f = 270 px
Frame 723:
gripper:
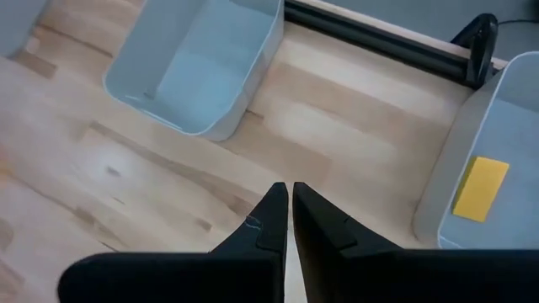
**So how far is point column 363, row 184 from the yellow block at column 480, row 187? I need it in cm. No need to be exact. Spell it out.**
Eleven centimetres

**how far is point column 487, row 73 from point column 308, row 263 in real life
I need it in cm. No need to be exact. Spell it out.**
Thirty-one centimetres

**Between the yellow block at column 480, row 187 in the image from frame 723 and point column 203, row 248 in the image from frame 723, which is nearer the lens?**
The yellow block at column 480, row 187 in the image from frame 723

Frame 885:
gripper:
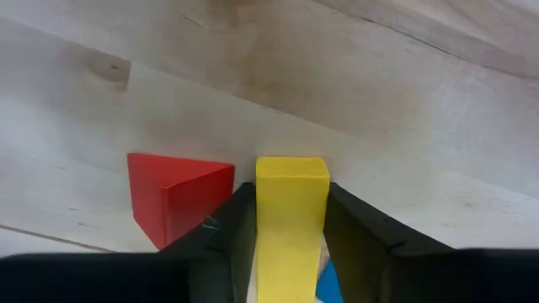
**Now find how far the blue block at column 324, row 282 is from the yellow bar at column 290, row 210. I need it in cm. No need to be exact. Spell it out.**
Five centimetres

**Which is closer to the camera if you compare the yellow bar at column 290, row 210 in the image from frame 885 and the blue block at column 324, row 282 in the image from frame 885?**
The yellow bar

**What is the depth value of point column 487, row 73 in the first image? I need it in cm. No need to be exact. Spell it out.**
Twenty-eight centimetres

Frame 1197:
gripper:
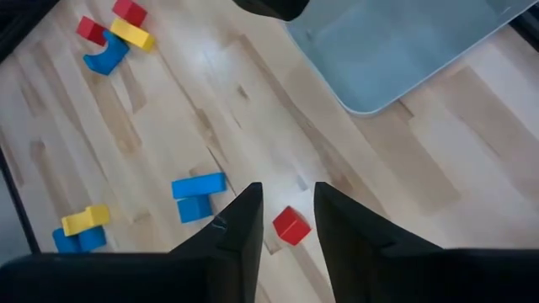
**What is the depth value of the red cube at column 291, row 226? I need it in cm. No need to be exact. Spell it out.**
Thirty-two centimetres

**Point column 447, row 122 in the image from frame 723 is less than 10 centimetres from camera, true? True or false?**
False

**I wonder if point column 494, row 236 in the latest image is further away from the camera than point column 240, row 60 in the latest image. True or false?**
False

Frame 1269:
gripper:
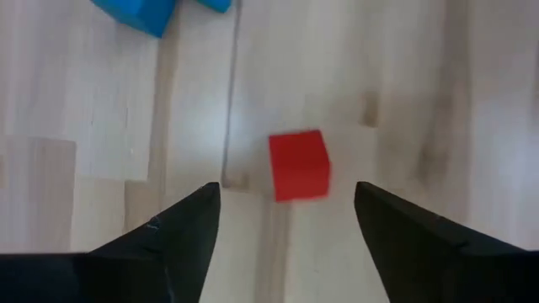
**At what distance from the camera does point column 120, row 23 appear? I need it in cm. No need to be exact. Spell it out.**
Fifteen centimetres

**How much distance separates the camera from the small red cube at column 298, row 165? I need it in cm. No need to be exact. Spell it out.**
Fifteen centimetres

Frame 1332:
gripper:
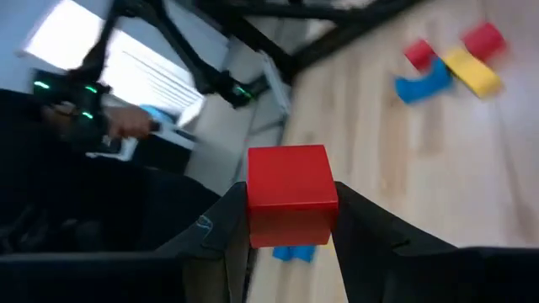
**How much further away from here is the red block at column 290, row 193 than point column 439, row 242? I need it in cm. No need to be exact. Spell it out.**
Three centimetres

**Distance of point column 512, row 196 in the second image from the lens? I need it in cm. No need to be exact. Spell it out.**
Eleven centimetres

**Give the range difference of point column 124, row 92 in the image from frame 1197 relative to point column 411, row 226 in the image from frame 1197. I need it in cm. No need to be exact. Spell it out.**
Thirteen centimetres

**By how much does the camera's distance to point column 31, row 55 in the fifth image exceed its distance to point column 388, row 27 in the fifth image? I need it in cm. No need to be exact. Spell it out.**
Two hundred twelve centimetres

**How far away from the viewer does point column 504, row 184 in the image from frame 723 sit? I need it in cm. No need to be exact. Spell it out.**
Twenty-eight centimetres

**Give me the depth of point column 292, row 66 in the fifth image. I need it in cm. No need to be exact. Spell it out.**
Sixty-six centimetres

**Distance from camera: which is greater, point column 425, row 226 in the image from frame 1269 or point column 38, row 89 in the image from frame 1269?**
Point column 38, row 89 in the image from frame 1269

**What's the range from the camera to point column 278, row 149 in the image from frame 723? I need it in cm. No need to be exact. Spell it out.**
Thirty-three centimetres

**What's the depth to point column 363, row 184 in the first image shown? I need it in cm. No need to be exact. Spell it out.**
Thirty-one centimetres

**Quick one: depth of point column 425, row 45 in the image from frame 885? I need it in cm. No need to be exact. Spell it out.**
Nine centimetres

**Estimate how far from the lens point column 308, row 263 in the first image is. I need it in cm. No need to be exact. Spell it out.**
Eight centimetres

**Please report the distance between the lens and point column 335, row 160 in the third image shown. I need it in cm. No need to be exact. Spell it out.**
Thirty-three centimetres

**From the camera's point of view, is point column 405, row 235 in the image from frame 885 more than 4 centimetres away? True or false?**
True

